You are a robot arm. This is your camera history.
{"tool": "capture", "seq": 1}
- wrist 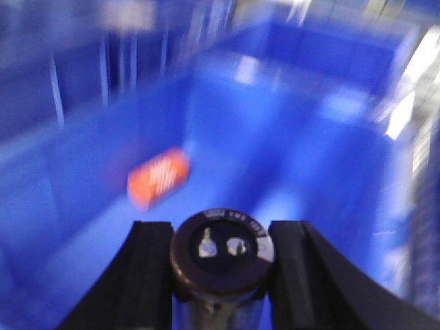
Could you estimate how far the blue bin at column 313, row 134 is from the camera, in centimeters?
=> 49.4 centimeters
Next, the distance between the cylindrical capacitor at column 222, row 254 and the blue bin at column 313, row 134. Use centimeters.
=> 42.6 centimeters
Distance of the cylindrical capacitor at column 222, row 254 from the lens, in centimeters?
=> 9.4 centimeters
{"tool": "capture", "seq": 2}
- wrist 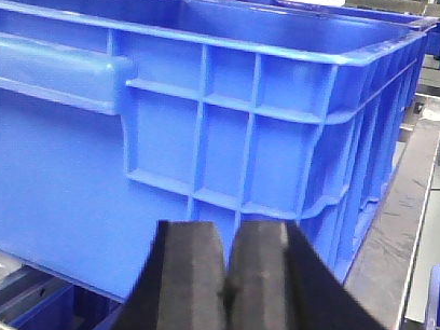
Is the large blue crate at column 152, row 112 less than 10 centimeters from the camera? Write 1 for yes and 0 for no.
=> 0
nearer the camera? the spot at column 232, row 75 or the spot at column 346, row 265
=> The spot at column 232, row 75
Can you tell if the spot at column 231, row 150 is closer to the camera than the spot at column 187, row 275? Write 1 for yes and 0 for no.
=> 0
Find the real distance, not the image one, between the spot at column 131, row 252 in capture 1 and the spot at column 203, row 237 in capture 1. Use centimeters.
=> 2.0 centimeters
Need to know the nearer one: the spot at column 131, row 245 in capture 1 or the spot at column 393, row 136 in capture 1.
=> The spot at column 131, row 245 in capture 1
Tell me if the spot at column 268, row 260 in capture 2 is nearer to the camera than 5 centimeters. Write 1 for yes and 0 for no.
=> 0
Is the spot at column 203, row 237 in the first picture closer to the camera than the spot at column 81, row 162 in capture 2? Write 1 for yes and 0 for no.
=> 1
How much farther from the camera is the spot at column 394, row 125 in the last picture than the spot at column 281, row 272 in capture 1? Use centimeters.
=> 42.7 centimeters
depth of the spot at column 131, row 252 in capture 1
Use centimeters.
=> 9.4 centimeters
